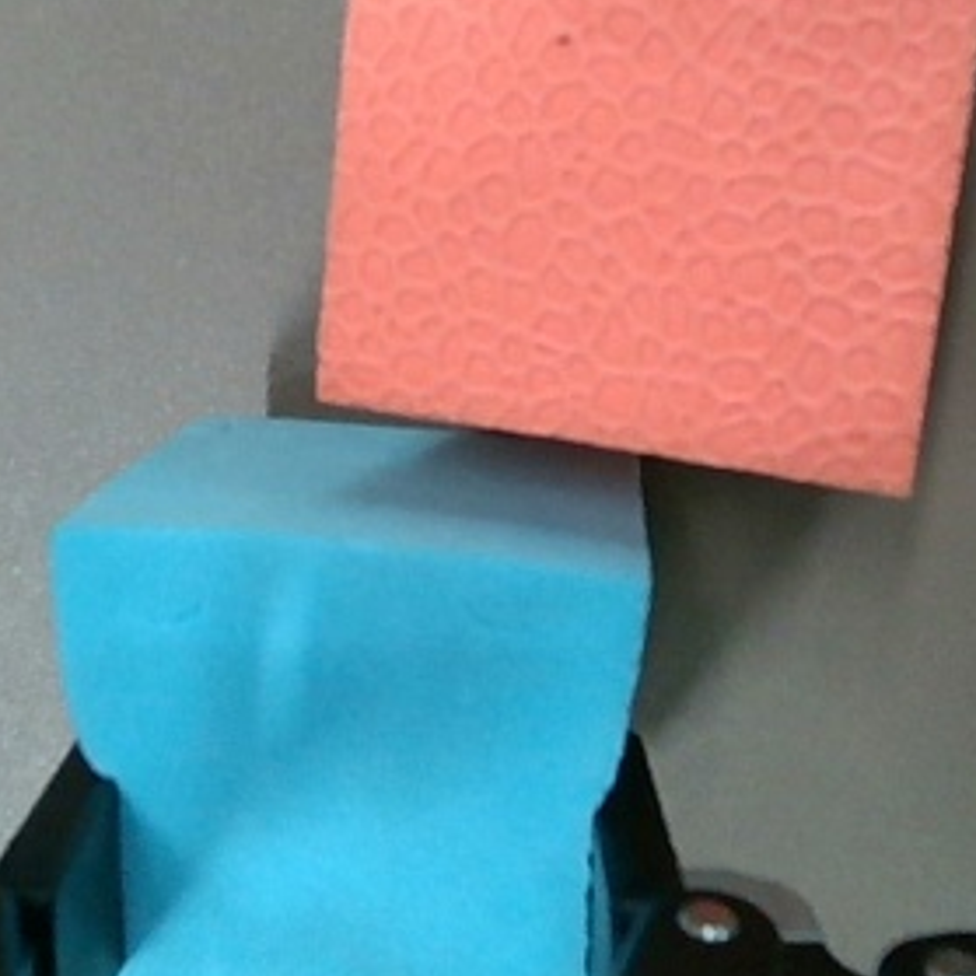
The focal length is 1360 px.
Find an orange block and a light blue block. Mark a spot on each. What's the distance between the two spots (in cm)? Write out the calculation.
Orange block: pixel (662, 68), depth ≈ 13.3 cm
Light blue block: pixel (351, 645), depth ≈ 13.6 cm
Gap across the image ≈ 6.5 cm
Depth gap = 13.6 - 13.3 = 0.3 cm
Total distance = √(gap across the image² + depth gap²) = √(6.5² + 0.3²) = 6.5 cm
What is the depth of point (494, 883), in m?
0.14
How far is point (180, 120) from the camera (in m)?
0.20
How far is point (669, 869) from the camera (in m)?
0.13
